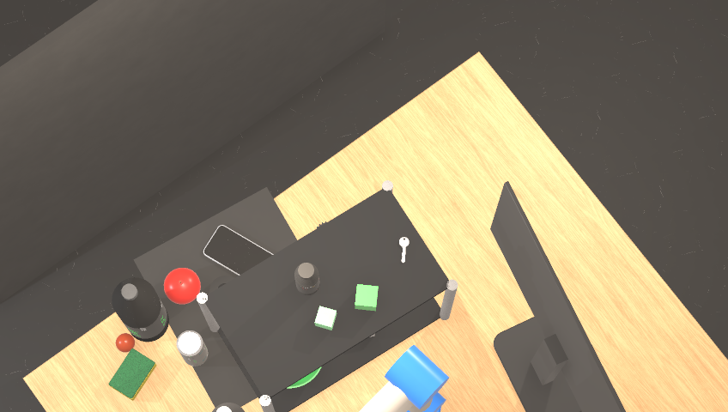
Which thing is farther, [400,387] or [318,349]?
[318,349]

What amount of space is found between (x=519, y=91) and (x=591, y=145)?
0.748ft

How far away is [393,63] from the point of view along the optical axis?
4.467 metres

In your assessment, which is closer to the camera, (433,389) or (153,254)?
(433,389)

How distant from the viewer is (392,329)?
11.934 ft

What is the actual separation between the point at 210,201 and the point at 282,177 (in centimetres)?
19.1

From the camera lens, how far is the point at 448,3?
450.9 cm

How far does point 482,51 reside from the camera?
4.476 metres

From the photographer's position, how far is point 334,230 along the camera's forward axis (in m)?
3.381

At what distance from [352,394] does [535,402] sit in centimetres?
37.8

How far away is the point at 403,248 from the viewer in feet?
11.055

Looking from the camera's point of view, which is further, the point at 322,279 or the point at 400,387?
the point at 322,279

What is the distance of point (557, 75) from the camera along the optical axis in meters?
4.461

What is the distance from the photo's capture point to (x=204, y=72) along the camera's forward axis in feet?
12.667

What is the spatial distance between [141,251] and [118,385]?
0.800 metres

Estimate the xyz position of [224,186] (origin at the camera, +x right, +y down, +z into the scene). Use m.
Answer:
(-0.350, -0.049, 4.385)

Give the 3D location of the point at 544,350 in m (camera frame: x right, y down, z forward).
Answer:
(0.353, 0.282, 3.408)
